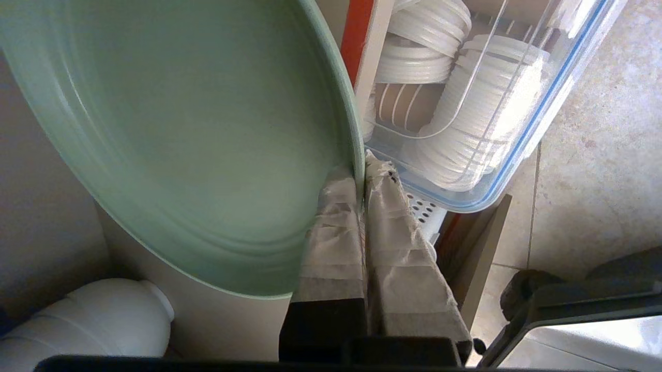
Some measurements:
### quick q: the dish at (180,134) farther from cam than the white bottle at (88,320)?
no

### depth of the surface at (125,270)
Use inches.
14.7 in.

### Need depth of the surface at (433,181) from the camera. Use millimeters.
Around 352 mm.

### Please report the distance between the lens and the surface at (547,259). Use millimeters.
625 mm, roughly.

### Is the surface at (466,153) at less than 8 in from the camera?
no

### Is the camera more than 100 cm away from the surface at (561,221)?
no

